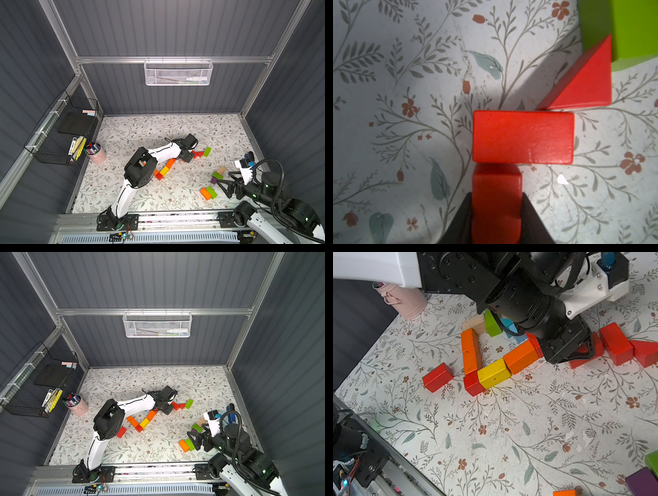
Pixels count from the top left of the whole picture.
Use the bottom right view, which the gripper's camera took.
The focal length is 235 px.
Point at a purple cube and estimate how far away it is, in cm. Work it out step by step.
Location: (644, 483)
Edge pixels: (632, 494), (657, 479)
Size in pixels = √((657 - 632)² + (494 - 479)²) = 29 px
True size ≈ 3.2 cm
Depth = focal length × true size / size in pixels = 235 × 3.2 / 29 = 25.9 cm
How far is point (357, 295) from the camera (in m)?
0.704
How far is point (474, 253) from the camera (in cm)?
21.5
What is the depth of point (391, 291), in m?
0.635
